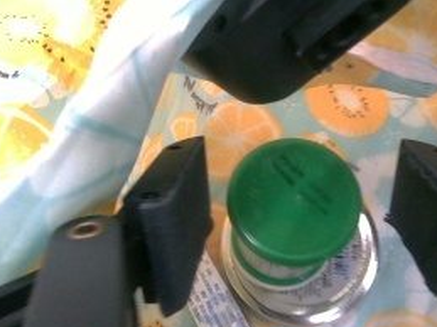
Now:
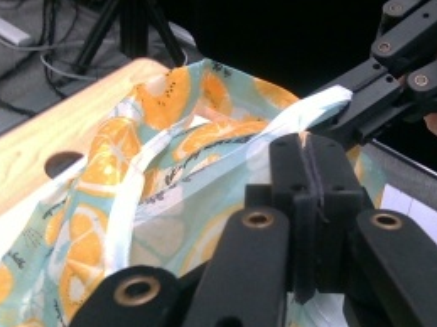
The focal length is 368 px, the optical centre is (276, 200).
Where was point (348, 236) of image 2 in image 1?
on the gripper
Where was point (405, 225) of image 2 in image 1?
on the gripper
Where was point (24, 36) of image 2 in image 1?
out of view
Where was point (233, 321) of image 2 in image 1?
on the gripper
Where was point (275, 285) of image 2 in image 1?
on the gripper
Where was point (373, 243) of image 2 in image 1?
on the gripper
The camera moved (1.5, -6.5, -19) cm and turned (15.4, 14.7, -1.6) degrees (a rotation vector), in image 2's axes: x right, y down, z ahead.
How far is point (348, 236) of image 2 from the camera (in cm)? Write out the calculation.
Match in image 1: it moves with the camera, so can't triangulate
Depth ≈ 8.6 cm
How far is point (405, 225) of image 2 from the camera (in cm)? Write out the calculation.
Match in image 1: it moves with the camera, so can't triangulate
Depth ≈ 8.1 cm
